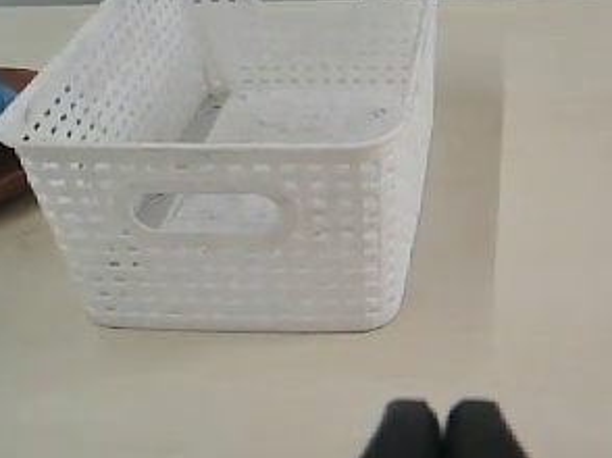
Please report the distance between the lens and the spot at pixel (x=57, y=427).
I'd estimate 15.0 inches.
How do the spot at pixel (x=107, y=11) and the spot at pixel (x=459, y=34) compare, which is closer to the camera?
The spot at pixel (x=107, y=11) sits closer.
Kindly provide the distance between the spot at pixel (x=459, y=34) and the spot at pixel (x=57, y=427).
That's roughly 13.9 inches.
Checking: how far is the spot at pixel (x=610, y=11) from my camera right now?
It's roughly 24.5 inches from the lens.
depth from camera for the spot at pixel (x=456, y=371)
It's 14.9 inches away.
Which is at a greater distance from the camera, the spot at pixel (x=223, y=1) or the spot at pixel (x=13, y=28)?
It would be the spot at pixel (x=13, y=28).
